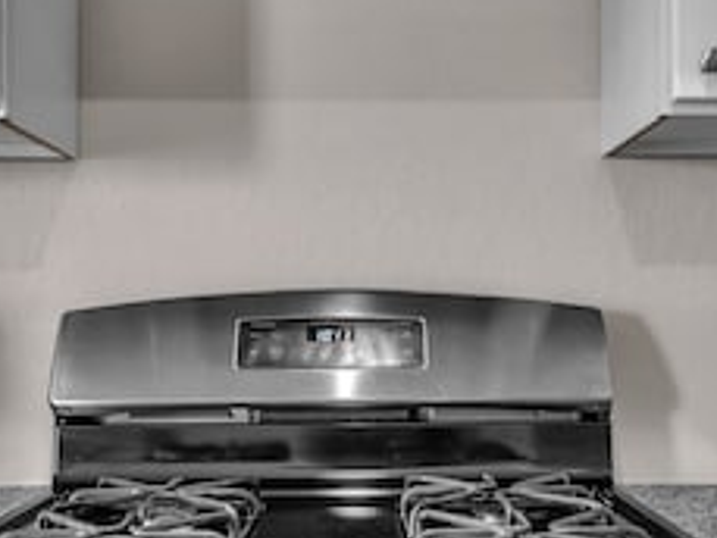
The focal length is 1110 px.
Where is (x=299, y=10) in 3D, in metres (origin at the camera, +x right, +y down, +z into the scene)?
(-0.09, -0.40, 1.74)

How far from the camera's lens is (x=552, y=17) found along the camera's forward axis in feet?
5.72

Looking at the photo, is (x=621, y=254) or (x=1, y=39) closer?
(x=1, y=39)

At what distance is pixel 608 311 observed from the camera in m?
1.74

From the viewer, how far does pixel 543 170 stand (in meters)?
1.74

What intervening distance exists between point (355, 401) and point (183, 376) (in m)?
0.25

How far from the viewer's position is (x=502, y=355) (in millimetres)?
1608

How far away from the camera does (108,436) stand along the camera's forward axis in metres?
1.58

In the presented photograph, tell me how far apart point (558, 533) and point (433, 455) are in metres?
0.42

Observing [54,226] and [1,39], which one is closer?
[1,39]

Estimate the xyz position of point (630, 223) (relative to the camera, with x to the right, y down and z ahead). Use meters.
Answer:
(0.43, -0.07, 1.74)

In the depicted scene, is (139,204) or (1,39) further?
(139,204)

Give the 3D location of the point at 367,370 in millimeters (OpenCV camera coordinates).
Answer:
(13, 148, 1597)

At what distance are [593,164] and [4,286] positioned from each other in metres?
0.94

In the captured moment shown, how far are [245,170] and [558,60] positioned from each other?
0.52m

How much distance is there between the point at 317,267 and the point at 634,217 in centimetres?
50

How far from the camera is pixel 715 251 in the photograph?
1.74 m

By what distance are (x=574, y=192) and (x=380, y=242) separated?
1.03 feet

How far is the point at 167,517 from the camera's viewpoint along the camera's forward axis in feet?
4.08

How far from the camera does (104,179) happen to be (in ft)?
5.67

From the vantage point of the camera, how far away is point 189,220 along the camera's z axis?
1725mm
